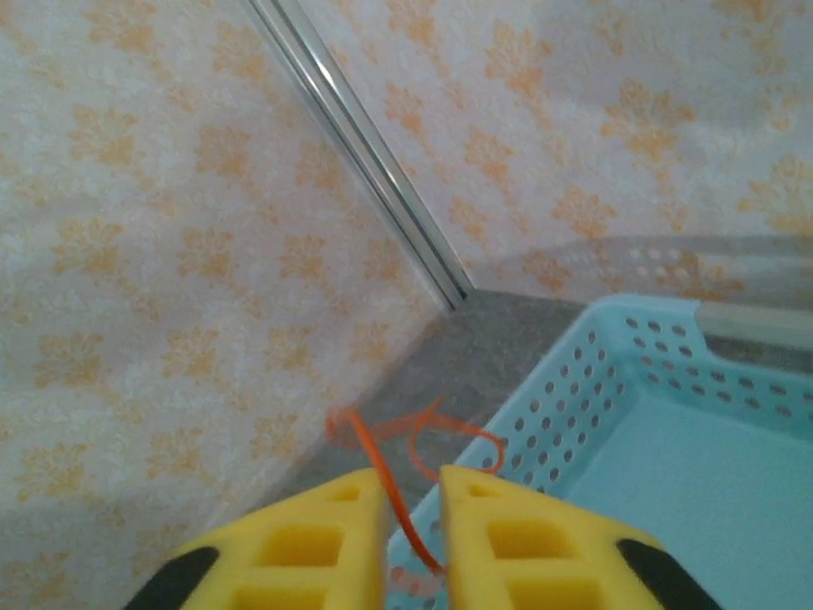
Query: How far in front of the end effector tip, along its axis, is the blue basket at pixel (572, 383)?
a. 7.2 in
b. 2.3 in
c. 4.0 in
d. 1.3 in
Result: a. 7.2 in
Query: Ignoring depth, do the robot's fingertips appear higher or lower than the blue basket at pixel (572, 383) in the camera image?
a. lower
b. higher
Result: a. lower
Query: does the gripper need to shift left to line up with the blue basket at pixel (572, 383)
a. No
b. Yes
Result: a. No
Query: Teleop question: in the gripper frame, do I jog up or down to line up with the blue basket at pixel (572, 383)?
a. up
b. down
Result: b. down
